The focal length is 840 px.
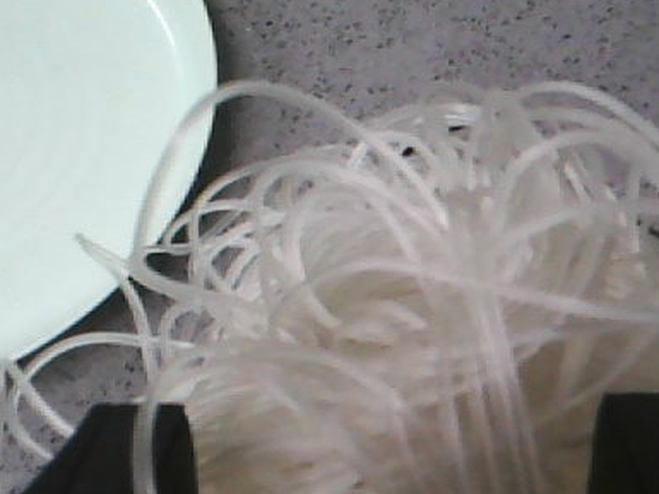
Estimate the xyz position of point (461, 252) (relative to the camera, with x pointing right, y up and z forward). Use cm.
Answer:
(2.0, -0.1, 12.9)

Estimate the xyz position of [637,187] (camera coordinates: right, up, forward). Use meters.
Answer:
(0.092, 0.018, 0.248)

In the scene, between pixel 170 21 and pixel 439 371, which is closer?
pixel 439 371

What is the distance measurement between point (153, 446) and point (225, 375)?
35 mm

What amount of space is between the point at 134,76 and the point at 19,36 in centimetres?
3.9

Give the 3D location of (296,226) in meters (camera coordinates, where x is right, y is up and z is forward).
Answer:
(-0.006, 0.004, 0.146)

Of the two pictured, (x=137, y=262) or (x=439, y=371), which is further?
(x=137, y=262)

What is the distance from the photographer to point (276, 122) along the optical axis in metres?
0.262

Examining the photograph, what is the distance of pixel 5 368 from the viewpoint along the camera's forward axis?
0.212 m

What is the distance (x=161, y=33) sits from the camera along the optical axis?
0.260m

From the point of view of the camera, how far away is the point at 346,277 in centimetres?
13.3

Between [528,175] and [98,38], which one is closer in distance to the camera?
[528,175]

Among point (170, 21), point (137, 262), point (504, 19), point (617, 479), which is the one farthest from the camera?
point (504, 19)

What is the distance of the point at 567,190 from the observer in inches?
5.76

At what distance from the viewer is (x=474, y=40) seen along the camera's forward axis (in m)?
0.277

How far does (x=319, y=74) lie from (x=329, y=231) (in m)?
0.138

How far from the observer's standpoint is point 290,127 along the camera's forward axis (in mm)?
262

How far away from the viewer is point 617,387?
0.415ft

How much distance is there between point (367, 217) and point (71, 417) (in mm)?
124

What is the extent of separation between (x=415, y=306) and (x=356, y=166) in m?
0.032

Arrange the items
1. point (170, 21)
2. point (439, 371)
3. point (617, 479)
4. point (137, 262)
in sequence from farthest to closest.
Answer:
point (170, 21)
point (137, 262)
point (439, 371)
point (617, 479)

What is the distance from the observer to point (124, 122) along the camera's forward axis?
0.252 metres

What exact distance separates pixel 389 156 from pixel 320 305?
0.029 meters
